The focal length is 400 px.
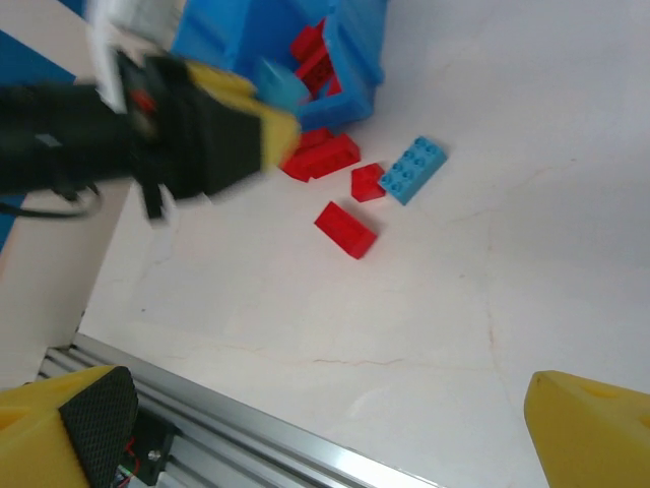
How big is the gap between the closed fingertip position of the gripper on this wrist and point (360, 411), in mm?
293

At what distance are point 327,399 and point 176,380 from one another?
9.28 inches

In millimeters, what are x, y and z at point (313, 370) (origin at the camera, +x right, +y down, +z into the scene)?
(-10, 127, 401)

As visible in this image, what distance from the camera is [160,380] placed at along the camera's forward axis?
53.0 cm

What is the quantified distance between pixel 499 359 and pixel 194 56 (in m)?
0.58

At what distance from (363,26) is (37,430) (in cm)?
48.0

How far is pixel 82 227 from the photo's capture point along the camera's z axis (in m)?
0.77

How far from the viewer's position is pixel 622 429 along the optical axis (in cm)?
6.5

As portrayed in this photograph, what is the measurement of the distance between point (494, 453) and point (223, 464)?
0.930 ft

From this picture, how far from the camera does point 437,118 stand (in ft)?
1.35

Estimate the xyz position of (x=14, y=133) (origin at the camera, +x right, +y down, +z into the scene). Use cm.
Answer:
(-14.5, -5.2, 18.6)

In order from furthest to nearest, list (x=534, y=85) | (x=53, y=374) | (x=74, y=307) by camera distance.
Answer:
(x=74, y=307) > (x=53, y=374) > (x=534, y=85)

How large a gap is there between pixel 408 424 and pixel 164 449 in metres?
0.31

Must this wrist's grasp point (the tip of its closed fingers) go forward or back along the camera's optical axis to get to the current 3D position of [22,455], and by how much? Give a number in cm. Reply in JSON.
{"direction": "back", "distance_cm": 3.2}

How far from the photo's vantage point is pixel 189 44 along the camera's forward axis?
1.955 feet

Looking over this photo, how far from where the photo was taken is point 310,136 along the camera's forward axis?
1.534 ft

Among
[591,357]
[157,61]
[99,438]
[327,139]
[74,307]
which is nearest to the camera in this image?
[99,438]

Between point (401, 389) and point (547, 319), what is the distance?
5.17 inches

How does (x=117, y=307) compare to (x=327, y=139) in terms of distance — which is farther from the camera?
(x=117, y=307)

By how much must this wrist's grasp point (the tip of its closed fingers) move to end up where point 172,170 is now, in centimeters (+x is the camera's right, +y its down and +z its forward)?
(-8.1, -7.3, 11.7)

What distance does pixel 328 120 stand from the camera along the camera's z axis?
1.505 feet

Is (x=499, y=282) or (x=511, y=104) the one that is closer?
(x=499, y=282)

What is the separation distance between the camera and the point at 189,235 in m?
0.59

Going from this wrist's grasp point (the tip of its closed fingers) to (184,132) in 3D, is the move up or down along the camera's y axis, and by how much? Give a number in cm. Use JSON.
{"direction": "up", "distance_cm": 9.1}

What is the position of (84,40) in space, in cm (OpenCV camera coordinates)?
(-45.5, -38.9, 75.5)

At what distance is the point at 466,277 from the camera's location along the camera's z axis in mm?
344

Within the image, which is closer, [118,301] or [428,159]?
[428,159]
